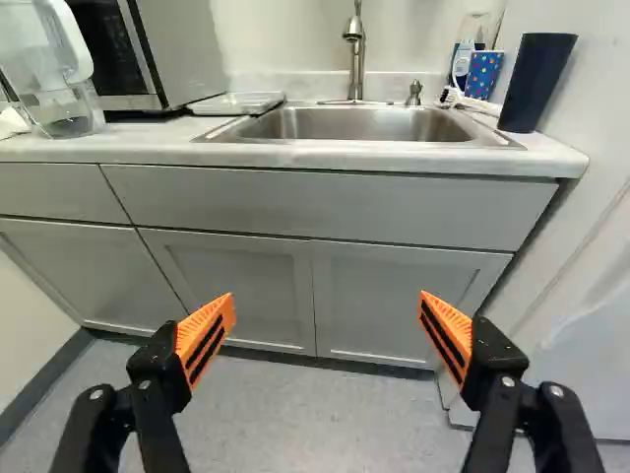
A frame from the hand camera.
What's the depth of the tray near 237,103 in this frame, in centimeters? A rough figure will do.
69 centimeters.
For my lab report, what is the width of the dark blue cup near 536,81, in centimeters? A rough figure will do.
8 centimeters.
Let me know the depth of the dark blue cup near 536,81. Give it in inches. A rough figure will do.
17 inches.
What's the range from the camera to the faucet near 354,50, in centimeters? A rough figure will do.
69 centimeters.
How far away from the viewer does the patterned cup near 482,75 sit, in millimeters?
656 millimeters.
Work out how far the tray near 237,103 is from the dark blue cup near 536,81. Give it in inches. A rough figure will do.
28 inches.
